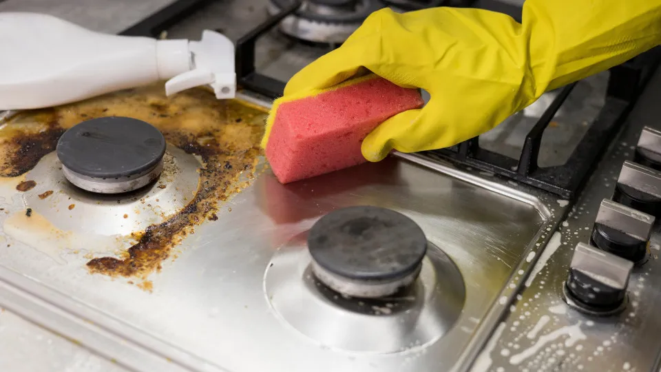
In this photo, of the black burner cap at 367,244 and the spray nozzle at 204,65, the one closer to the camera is the black burner cap.
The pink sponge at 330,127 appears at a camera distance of 24.9 inches.
